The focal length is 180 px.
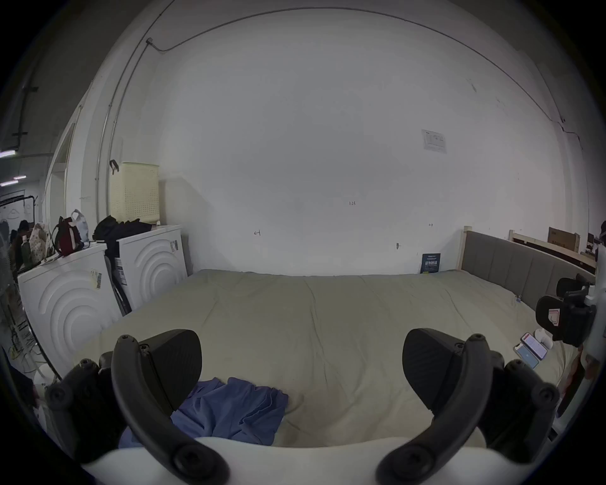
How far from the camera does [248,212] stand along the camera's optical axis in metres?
1.18

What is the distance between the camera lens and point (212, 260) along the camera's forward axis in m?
1.28

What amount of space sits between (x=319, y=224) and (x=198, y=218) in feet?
3.03

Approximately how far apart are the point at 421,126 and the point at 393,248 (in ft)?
3.09

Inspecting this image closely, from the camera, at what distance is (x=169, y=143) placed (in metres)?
1.12

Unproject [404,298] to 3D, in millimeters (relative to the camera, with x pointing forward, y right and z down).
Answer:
(767, 494, 269)

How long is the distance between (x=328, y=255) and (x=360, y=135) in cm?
84.1

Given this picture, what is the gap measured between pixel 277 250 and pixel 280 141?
0.74 meters

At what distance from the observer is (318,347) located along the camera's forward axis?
0.51 meters

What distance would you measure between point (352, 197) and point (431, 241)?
68.4 centimetres

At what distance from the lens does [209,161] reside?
3.720 feet

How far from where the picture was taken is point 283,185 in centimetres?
112.7

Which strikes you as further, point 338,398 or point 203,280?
point 203,280

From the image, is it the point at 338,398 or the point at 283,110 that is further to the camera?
the point at 283,110

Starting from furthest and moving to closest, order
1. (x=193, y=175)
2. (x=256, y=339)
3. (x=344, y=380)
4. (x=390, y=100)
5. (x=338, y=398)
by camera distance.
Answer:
1. (x=193, y=175)
2. (x=390, y=100)
3. (x=256, y=339)
4. (x=344, y=380)
5. (x=338, y=398)

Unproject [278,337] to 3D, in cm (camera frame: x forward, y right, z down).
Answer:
(55.8, -8.5, 32.2)

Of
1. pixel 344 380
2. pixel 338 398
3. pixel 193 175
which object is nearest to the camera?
pixel 338 398

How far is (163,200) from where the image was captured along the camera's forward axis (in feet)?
4.02

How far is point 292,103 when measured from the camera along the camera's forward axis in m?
1.00

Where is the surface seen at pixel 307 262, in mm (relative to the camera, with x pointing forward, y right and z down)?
(1211, 26, 130)

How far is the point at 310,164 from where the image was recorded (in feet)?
3.56

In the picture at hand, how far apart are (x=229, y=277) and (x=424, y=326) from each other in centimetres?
106.6

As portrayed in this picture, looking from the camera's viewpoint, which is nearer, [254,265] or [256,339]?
[256,339]
